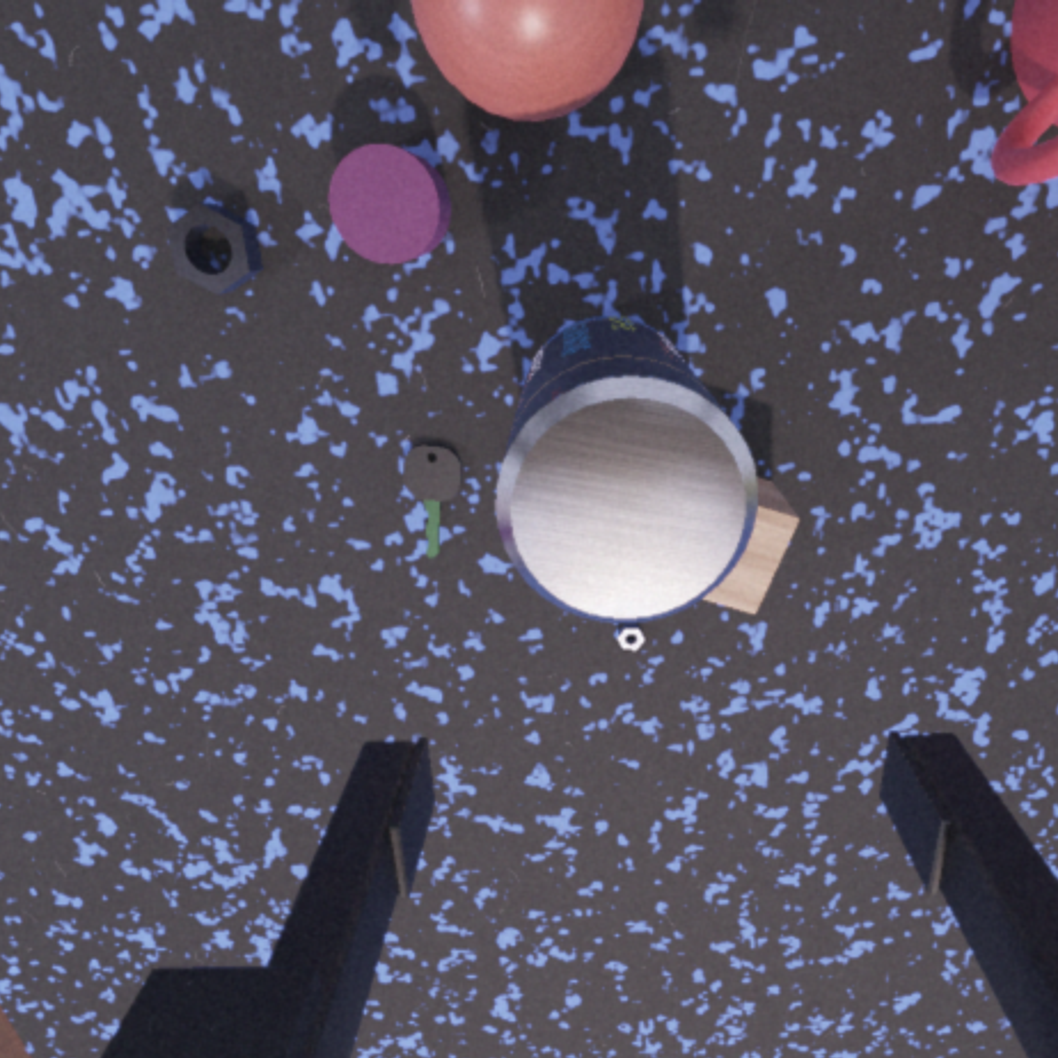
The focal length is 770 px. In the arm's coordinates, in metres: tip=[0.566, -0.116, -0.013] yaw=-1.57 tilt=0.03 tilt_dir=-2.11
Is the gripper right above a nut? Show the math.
Nut: pixel (630, 642)
Where the gripper would land: (632, 616)
Gap right in the image ≈ 0.008 m
Gap up in the image ≈ -0.079 m
Image right, in the arm's axes = (cos(yaw), sin(yaw)) = (cos(-1.57), sin(-1.57)) = (0.001, -1.000)
Image up, in the arm's axes = (-sin(yaw), cos(yaw)) = (1.000, 0.001)
Move = gap right × image right + gap up × image up = 0.008 × (0.001, -1.000) + (-0.079) × (1.000, 0.001) = (-0.079, -0.008) m
Goal = tip + move = (0.566, -0.116) + (-0.079, -0.008) = (0.487, -0.124) m
Length of the move = √((-0.079)² + (-0.008)²) = 0.079 m
Lined up (within 0.02 m)? 0.079 ≥ 0.02, so no
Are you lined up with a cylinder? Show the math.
Cylinder: pixel (388, 204)
Where the gripper would land: (632, 616)
Gap right in the image ≈ -0.071 m
Gap up in the image ≈ 0.102 m
Image right, in the arm's axes = (cos(yaw), sin(yaw)) = (cos(-1.57), sin(-1.57)) = (0.001, -1.000)
Image up, in the arm's axes = (-sin(yaw), cos(yaw)) = (1.000, 0.001)
Move = gap right × image right + gap up × image up = -0.071 × (0.001, -1.000) + 0.102 × (1.000, 0.001) = (0.102, 0.071) m
Goal = tip + move = (0.566, -0.116) + (0.102, 0.071) = (0.668, -0.045) m
Length of the move = √(0.102² + 0.071²) = 0.124 m
Lined up (within 0.02 m)? 0.124 ≥ 0.02, so no
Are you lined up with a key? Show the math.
Key: pixel (431, 484)
Where the gripper would land: (632, 616)
Gap right in the image ≈ -0.072 m
Gap up in the image ≈ -0.001 m
Image right, in the arm's axes = (cos(yaw), sin(yaw)) = (cos(-1.57), sin(-1.57)) = (0.001, -1.000)
Image up, in the arm's axes = (-sin(yaw), cos(yaw)) = (1.000, 0.001)
Move = gap right × image right + gap up × image up = -0.072 × (0.001, -1.000) + (-0.001) × (1.000, 0.001) = (-0.001, 0.072) m
Goal = tip + move = (0.566, -0.116) + (-0.001, 0.072) = (0.565, -0.044) m
Length of the move = √((-0.001)² + 0.072²) = 0.072 m
Lined up (within 0.02 m)? 0.072 ≥ 0.02, so no
